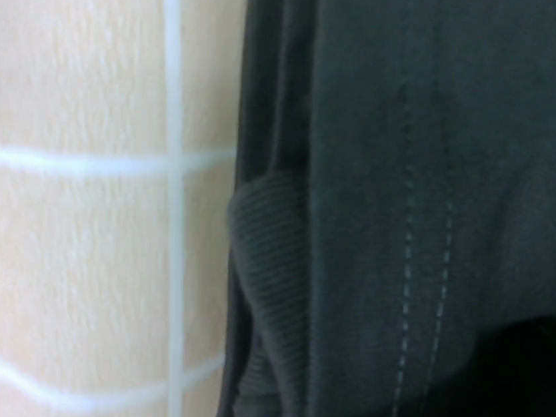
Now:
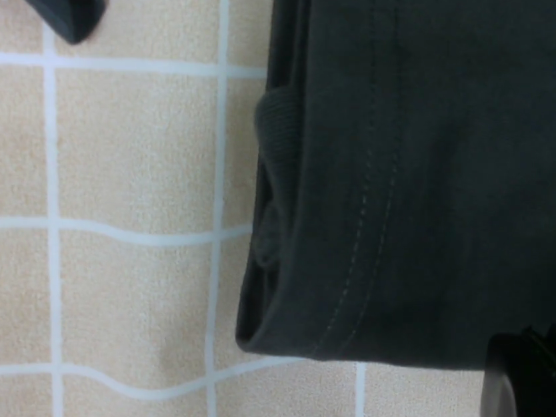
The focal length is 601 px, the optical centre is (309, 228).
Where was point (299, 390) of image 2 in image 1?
out of view
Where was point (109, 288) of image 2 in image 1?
out of view
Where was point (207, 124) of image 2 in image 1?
[154, 239]
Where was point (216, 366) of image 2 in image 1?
out of view
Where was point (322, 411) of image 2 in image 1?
out of view
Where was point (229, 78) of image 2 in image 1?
[186, 174]
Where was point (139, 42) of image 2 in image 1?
[44, 126]
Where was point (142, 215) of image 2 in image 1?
[60, 369]
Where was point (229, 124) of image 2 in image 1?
[187, 238]
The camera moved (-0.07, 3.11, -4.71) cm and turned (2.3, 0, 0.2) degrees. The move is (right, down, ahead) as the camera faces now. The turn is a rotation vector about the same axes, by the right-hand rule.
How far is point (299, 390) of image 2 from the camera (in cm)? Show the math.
Match in image 1: out of view, so can't triangulate
Depth ≈ 17.3 cm
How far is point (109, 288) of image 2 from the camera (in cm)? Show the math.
Match in image 1: out of view, so can't triangulate
Depth ≈ 15.2 cm
